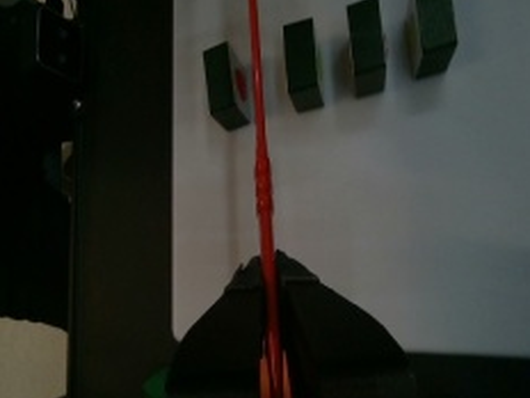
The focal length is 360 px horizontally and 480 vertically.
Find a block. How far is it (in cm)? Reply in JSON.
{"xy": [302, 62], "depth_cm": 24.3}
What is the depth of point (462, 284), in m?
0.239
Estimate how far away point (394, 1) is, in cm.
26.5
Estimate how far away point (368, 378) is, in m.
0.072
